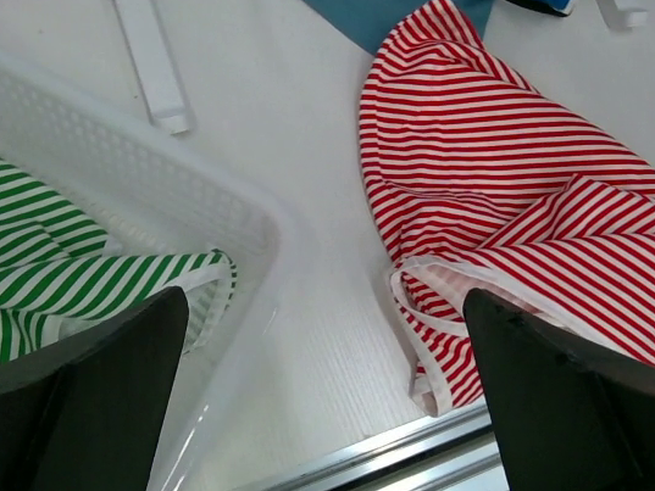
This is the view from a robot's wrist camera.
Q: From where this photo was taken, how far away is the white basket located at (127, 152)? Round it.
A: 32 centimetres
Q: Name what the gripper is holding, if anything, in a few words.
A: Nothing between its fingers.
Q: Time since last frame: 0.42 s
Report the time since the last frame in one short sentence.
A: The time since the last frame is 0.42 s.
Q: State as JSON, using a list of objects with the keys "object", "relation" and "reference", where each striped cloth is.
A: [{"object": "green-and-white striped cloth", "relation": "in", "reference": "white basket"}, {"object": "red-and-white striped cloth", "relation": "on", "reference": "white surface"}]
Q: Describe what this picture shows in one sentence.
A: A two-fingered gripper is over a white surface with a red-and-white striped cloth on the right and a white basket holding a green-and-white striped cloth on the left.
